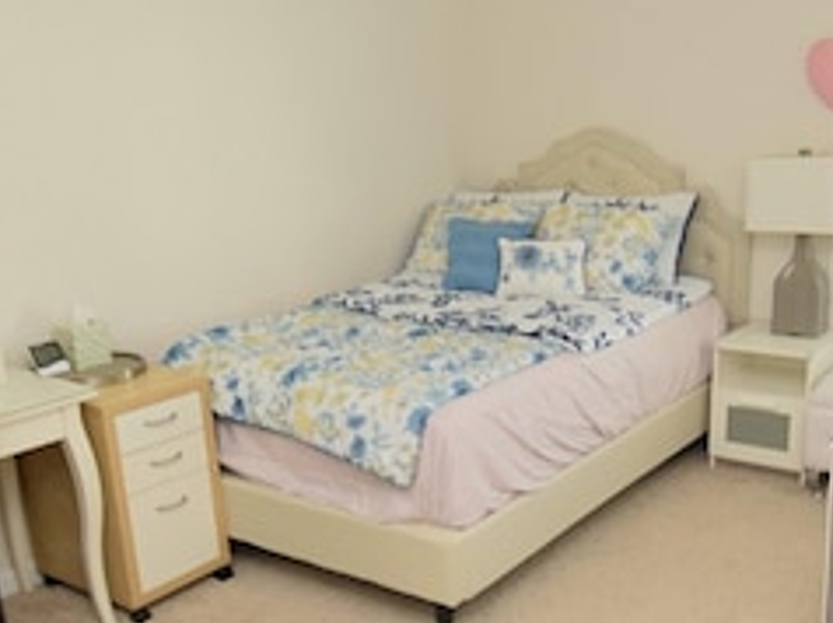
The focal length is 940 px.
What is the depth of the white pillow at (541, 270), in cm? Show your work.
Edges: (498, 270), (583, 270)
True size ≈ 32.0 cm
Size in the image = 583 - 498 = 85 px
Distance from the camera = focal length · true size / size in the image = 940 · 32.0 / 85 = 353.9 cm
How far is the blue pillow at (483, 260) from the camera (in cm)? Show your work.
Edges: (445, 237), (532, 237)
True size ≈ 34.1 cm
Size in the image = 532 - 445 = 87 px
Distance from the camera = focal length · true size / size in the image = 940 · 34.1 / 87 = 368.4 cm
